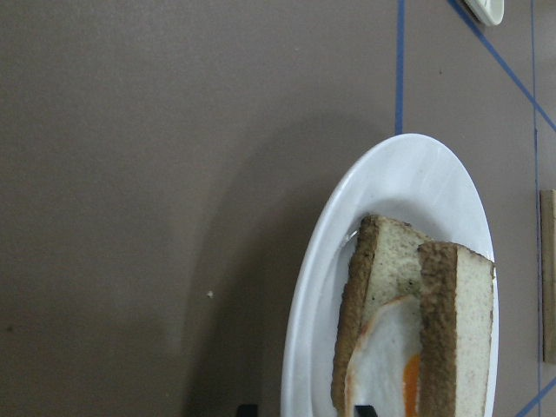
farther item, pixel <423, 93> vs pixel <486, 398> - pixel <423, 93>
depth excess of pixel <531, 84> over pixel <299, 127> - 0.354 meters
